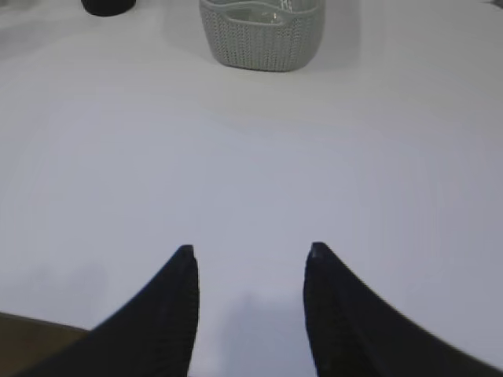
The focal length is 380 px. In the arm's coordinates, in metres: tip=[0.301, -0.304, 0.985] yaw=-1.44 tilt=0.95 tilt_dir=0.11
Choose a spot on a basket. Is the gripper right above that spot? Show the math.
Basket: at (266, 34)
Going straight down, the gripper lands at: (237, 342)
Offset right in the picture ≈ 0.032 m
Offset up in the picture ≈ 0.322 m
Picture right, in the arm's axes = (cos(yaw), sin(yaw)) = (cos(-1.44), sin(-1.44)) = (0.130, -0.991)
Picture up, in the arm's axes = (-sin(yaw), cos(yaw)) = (0.991, 0.130)
Move = offset right × picture right + offset up × picture up = 0.032 × (0.130, -0.991) + 0.322 × (0.991, 0.130) = (0.323, 0.010) m
Target = tip + move = (0.301, -0.304) + (0.323, 0.010) = (0.624, -0.294) m
Distance to move = √(0.323² + 0.010²) = 0.323 m
Lined up (within 0.02 m)? 0.323 ≥ 0.02, so no
